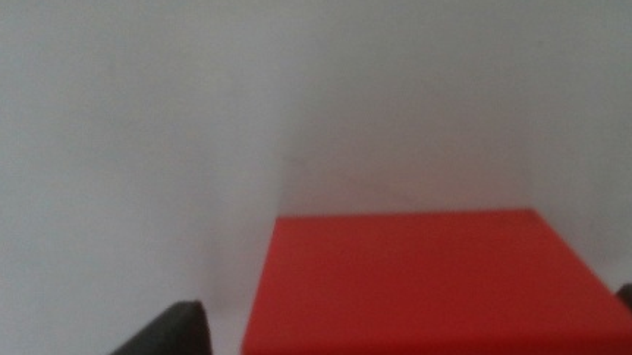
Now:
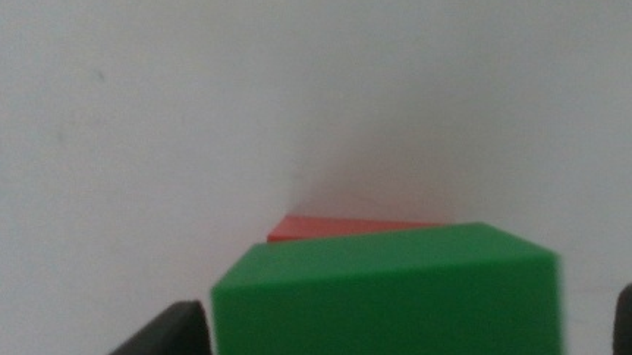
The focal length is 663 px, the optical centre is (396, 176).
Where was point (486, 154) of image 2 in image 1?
[580, 128]
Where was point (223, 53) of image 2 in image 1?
out of view
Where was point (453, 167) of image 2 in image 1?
[533, 146]
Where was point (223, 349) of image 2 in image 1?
moved
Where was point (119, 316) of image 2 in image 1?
[71, 340]
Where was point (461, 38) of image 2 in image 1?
out of view
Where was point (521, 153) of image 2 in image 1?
[629, 127]
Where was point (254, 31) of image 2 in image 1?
out of view
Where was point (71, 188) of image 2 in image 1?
out of view
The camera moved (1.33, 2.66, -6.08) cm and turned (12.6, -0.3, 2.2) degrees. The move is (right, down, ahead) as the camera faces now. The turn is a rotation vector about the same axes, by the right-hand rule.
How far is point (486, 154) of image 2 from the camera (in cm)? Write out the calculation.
Match in image 1: (580, 128)
Lens distortion: small
With the camera's turn undone = (580, 128) rotated by (-12.6, 0.3, -2.2) degrees = (586, 267)
Parallax in y = 267 − 154 = 113 px
Pixels from centre = 267 − 176 = 91 px
Depth = (focal length × move down − pixels from centre × move ahead) ÷ parallax = (663 × 2.66 − 91 × (-6.08)) ÷ 113 = (1763.58 − (-553.28)) ÷ 113 = 2316.86 ÷ 113 = 20.5 cm
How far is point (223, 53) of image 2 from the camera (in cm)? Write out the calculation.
Match in image 1: out of view, so can't triangulate
Depth ≈ 19.3 cm
